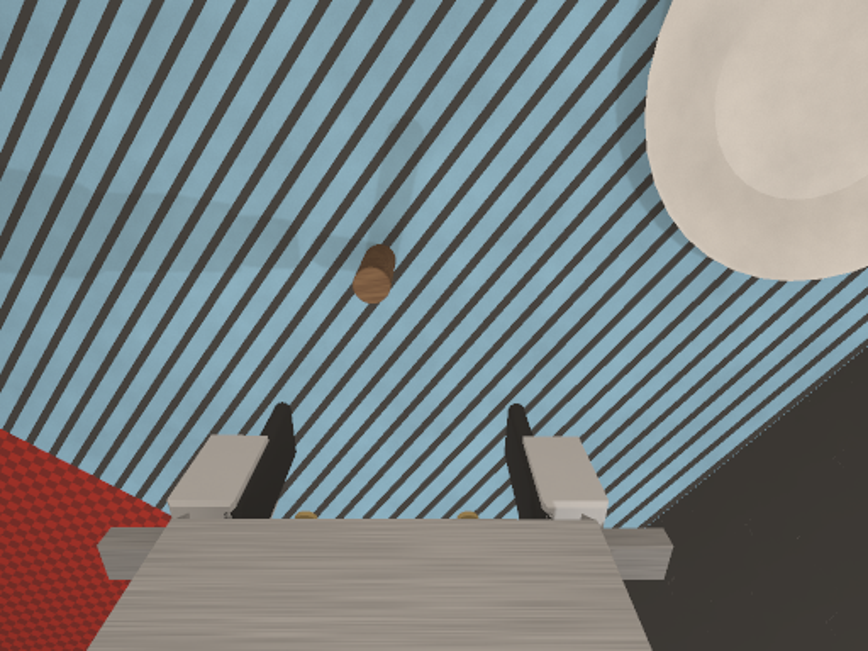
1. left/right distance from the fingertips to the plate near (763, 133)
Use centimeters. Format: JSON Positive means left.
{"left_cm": -20.3}
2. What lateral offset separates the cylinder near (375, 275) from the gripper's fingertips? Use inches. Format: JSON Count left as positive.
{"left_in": 0.7}
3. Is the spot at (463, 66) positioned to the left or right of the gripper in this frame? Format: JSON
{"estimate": "right"}
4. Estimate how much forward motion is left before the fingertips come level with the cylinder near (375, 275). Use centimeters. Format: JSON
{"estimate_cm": 11.5}
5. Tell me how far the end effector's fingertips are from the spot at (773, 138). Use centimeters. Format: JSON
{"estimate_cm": 28.2}
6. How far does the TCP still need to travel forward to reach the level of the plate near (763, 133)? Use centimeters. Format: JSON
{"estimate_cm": 17.0}
